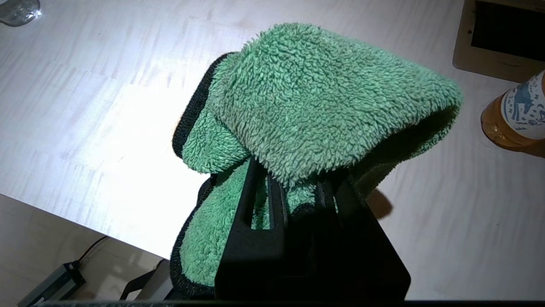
point (468, 138) z distance from camera: 35 cm.
point (22, 250) z distance from camera: 122 cm.
point (39, 185) z distance from camera: 38 cm.
point (514, 255) z distance from camera: 31 cm.
point (520, 263) z distance from camera: 31 cm.
point (471, 247) z distance from camera: 31 cm.
